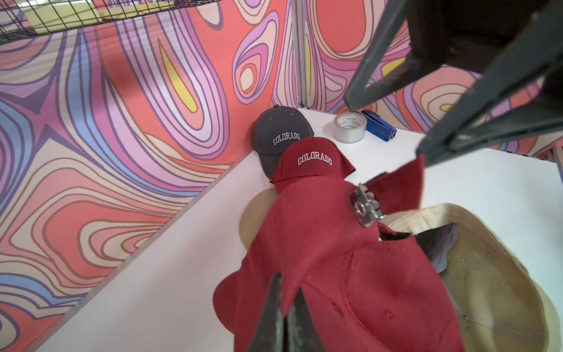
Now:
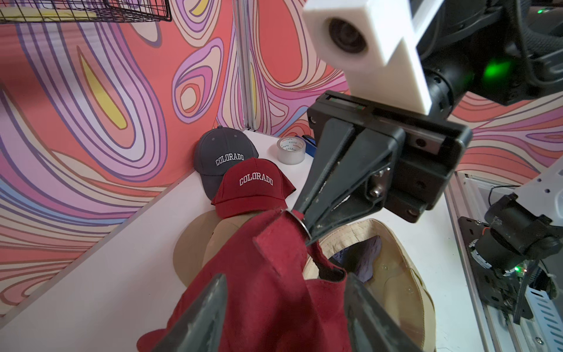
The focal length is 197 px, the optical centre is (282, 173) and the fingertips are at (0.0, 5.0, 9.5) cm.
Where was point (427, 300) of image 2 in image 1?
[542, 293]
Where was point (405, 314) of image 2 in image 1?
[501, 311]
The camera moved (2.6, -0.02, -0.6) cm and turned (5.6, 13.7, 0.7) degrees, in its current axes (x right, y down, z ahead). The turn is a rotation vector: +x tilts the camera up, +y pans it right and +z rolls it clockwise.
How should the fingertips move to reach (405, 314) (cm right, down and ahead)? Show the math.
Match in image 1: (501, 311)
Lens distortion: small
Corrected for the turn = (501, 311) rotated by (-5.6, -13.7, -0.7) degrees = (428, 308)
Disparity in x = 428 − 405 = 23 px
Pixels from centre = 428 − 282 = 146 px
Depth = (focal length × move right − pixels from centre × move ahead) / disparity = (197 × 2.6 − 146 × (-0.6)) / 23 = (512.2 − (-87.6)) / 23 = 599.8 / 23 = 26.1 cm
Right of the camera ≈ 16.3 cm
Down from the camera ≈ 17.5 cm
Offset = (right, down, depth) − fingertips = (16.3, 17.5, 26.1) − (0.0, 5.0, 9.5) = (16.3, 12.5, 16.6) cm
Would the fingertips close on that exact spot? no
